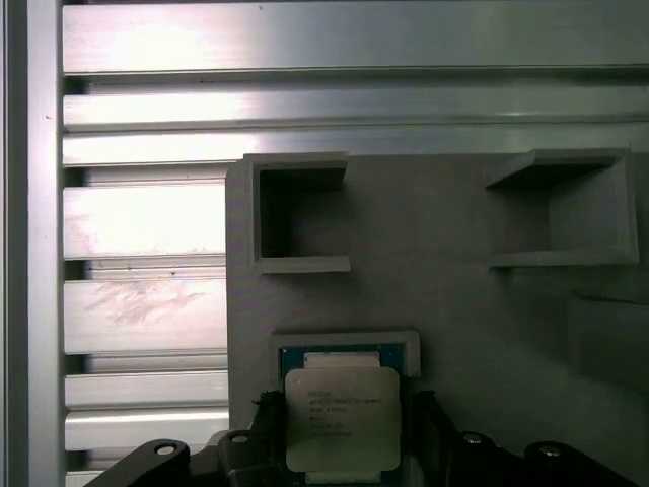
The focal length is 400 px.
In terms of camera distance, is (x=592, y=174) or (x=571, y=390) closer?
(x=592, y=174)

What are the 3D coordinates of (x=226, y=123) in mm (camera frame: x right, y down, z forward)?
(-41, -54, 174)

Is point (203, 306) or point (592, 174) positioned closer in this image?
point (592, 174)

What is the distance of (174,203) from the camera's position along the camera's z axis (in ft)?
0.563

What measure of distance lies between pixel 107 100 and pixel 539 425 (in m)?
0.229

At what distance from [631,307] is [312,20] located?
168 millimetres

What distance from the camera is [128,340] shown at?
0.554ft

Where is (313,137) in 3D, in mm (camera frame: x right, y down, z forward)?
(-4, -48, 174)

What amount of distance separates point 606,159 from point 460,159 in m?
0.052

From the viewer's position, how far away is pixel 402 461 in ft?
0.487

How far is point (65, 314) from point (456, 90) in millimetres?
194

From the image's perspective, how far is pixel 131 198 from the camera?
17.1cm

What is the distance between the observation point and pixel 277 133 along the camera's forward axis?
0.174 metres

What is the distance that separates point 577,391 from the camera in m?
0.166

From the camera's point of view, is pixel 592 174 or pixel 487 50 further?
pixel 487 50

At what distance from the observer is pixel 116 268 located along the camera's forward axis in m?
0.171

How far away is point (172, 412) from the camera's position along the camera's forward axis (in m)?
0.168

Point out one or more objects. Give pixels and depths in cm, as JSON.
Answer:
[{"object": "cpu", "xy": [340, 418], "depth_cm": 14.6}, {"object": "grey plate", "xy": [456, 316], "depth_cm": 16.6}]
